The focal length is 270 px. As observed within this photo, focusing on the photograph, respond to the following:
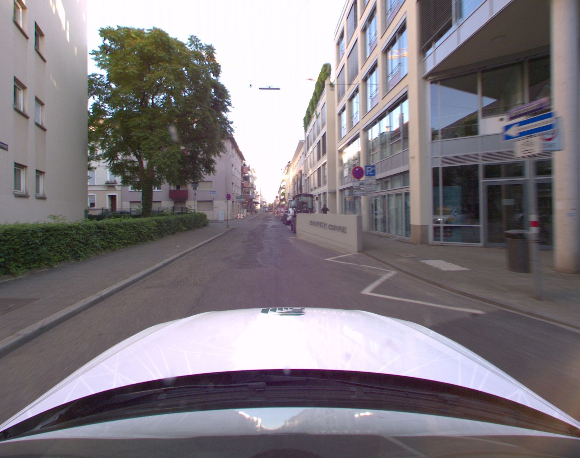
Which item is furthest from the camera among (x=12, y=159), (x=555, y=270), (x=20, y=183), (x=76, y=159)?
(x=76, y=159)

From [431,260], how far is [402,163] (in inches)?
246

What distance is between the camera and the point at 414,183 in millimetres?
11135

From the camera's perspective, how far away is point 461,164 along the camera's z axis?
10194 mm

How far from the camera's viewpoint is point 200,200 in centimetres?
3697

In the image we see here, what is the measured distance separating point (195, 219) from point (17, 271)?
14.2 m

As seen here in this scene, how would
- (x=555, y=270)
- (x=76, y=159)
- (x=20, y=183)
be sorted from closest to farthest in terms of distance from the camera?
1. (x=555, y=270)
2. (x=20, y=183)
3. (x=76, y=159)

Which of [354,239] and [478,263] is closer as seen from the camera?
[478,263]

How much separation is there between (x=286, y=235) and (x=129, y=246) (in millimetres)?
7546

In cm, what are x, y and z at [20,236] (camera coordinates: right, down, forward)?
(-617, 18, 597)

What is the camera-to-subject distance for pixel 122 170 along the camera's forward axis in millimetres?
22631

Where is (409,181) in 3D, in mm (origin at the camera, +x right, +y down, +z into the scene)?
(4979, -1987, 11310)

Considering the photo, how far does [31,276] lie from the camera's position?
5.87 meters

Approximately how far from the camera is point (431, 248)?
31.3ft

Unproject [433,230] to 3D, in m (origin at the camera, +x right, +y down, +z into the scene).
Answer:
(5.66, 0.02, 10.90)

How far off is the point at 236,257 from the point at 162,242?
539 cm

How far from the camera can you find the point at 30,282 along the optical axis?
17.8ft

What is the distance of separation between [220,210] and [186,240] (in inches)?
957

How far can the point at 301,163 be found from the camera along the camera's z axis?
175 ft

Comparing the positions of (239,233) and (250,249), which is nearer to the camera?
(250,249)

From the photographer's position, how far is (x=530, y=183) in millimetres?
9272

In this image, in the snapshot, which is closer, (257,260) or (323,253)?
(257,260)

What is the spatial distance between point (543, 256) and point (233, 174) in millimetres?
37267
